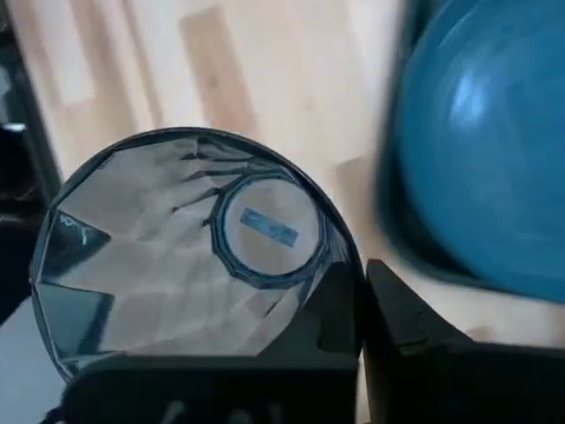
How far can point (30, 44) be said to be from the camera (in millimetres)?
336

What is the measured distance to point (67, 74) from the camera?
1.092 ft

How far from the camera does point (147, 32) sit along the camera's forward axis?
12.55 inches

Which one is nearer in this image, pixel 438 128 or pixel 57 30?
pixel 438 128

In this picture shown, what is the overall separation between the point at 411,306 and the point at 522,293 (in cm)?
23.5

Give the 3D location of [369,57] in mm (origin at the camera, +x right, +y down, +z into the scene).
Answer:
(67, -120, 292)

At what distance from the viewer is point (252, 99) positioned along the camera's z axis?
30.9 centimetres

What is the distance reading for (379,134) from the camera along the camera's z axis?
0.970ft

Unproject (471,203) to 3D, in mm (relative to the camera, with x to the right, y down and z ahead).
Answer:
(138, -6, 270)

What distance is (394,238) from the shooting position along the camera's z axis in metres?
0.278

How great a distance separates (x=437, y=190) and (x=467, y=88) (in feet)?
0.267

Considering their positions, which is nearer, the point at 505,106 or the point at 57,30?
the point at 505,106

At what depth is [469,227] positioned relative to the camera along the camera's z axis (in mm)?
261

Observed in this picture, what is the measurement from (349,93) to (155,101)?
0.158m

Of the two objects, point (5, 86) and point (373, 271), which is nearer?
point (373, 271)

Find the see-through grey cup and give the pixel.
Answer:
[188,254]

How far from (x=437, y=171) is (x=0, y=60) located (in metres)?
0.373

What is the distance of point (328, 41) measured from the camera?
0.973ft
